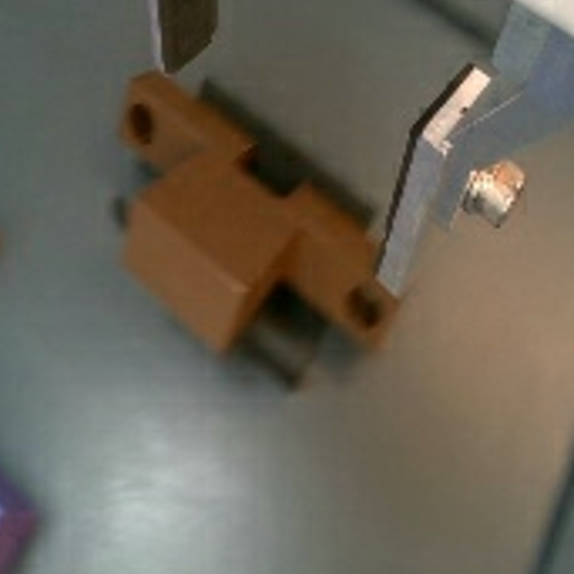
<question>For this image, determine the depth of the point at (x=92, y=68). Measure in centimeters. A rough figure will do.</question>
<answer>35</answer>
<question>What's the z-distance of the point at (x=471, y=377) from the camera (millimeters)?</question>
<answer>317</answer>
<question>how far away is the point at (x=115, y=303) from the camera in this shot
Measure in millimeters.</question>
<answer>312</answer>
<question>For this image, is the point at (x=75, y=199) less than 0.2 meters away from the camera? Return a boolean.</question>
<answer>false</answer>
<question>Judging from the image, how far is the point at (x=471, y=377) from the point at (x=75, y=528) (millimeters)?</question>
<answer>232</answer>
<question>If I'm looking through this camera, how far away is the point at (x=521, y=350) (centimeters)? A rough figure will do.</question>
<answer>32</answer>
